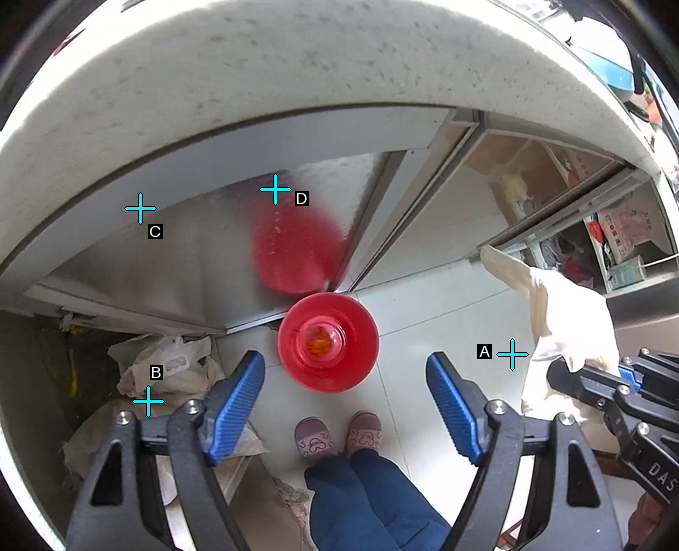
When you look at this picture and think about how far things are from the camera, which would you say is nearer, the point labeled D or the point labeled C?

the point labeled C

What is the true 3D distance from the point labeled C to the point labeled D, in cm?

8.9 centimeters

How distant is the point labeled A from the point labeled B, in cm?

118.8 centimeters

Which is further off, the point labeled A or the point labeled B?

the point labeled A

